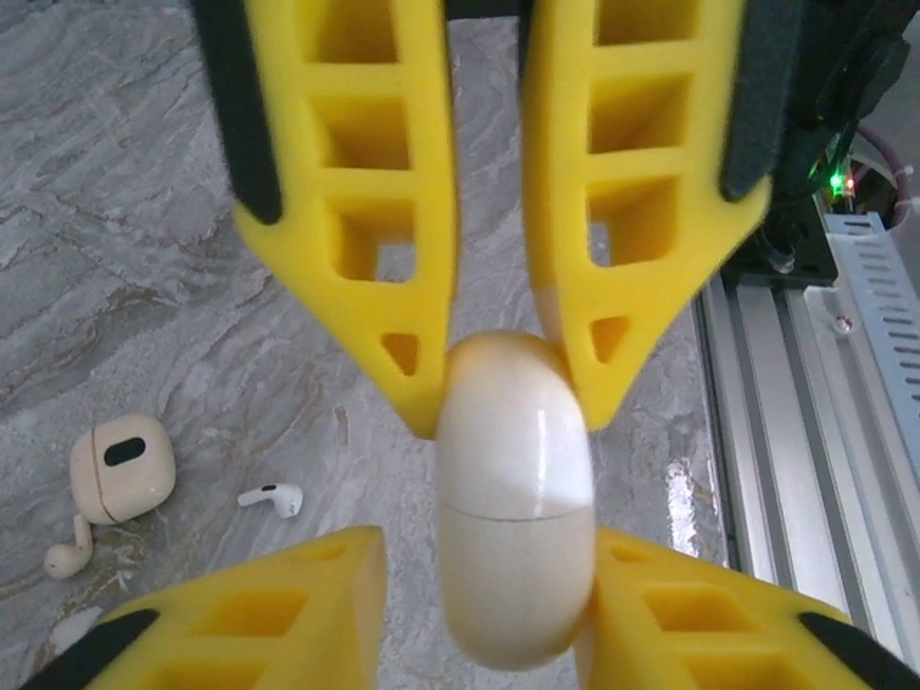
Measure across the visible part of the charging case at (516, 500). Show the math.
Physical span ≈ 1.9 cm
Edge pixels: (439, 502), (594, 499)
Apparent span = sqrt((594 - 439)^2 + (502 - 499)^2) = 155 px
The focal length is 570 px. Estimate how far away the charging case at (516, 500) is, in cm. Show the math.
Depth = focal length * physical span / apparent span = 570 * 1.9 / 155 = 7.0 cm
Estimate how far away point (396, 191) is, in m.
0.064
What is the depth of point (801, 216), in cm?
38.0
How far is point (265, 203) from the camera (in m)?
0.065
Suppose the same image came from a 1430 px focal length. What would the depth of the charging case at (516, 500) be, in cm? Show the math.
Depth = focal length * physical span / apparent span = 1430 * 1.9 / 155 = 17.5 cm
